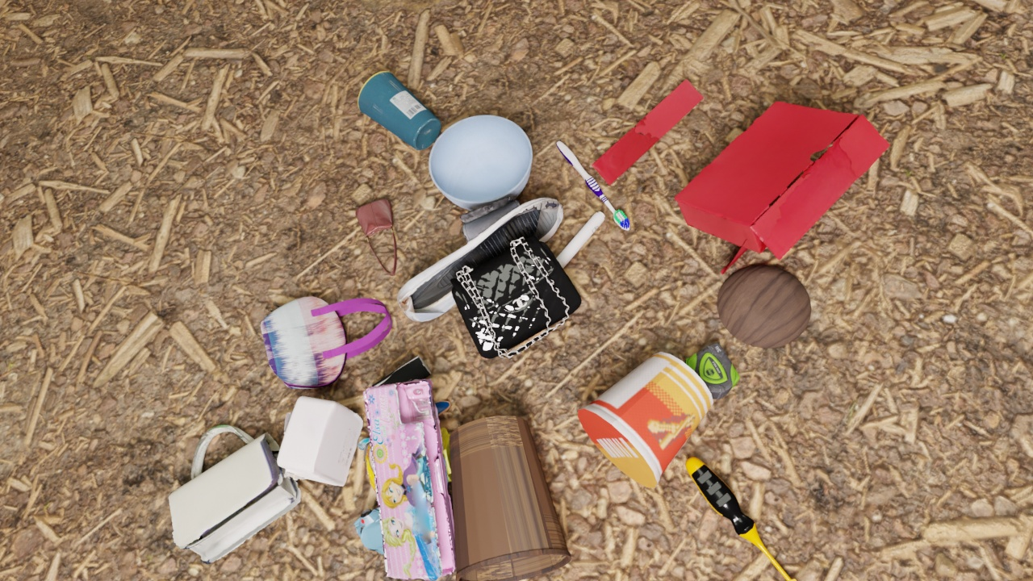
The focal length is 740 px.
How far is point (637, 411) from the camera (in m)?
0.833
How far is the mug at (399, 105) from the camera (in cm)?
115.7
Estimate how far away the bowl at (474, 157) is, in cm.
108.8
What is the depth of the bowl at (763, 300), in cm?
96.6
